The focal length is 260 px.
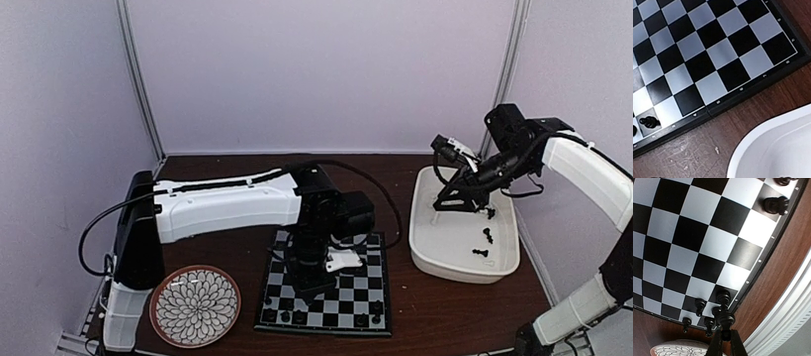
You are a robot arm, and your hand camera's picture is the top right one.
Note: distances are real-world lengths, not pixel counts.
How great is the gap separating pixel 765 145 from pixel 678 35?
7.39 inches

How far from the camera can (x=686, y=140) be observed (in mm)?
329

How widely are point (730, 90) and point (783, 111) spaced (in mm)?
68

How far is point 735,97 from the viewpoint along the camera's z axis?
0.31m

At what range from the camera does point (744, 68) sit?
1.016 feet

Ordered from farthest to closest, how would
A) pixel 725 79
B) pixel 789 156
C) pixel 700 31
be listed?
1. pixel 700 31
2. pixel 725 79
3. pixel 789 156

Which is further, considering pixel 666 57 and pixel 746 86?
pixel 666 57

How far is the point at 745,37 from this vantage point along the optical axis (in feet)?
1.04

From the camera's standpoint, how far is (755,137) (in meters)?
0.23

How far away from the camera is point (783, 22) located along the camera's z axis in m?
0.31

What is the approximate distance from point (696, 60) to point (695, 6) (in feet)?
0.26

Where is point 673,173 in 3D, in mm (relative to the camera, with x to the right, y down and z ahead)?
(-63, 111, 325)

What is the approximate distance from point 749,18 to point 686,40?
8.7 cm

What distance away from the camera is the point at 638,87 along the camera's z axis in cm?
34.3

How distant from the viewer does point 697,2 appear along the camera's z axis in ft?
1.13

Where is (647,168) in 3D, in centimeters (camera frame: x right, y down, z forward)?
(-10.0, 11.1, 33.6)

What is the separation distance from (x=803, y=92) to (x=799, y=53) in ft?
0.15

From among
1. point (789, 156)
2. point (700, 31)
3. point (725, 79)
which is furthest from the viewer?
point (700, 31)

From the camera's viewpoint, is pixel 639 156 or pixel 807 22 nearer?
pixel 807 22

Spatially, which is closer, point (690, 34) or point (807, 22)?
point (807, 22)

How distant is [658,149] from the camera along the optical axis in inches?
13.27

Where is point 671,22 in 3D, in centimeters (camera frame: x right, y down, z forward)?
(-7.0, -9.2, 34.8)

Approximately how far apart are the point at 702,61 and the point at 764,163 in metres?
0.15
